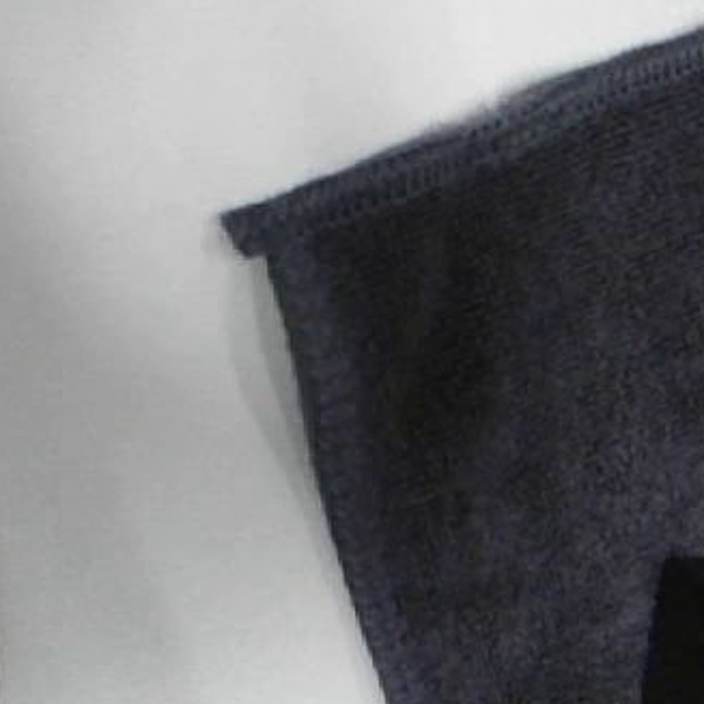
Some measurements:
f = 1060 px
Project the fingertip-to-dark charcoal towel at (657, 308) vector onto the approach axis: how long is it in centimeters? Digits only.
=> 5.5
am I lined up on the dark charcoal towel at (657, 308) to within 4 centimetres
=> no
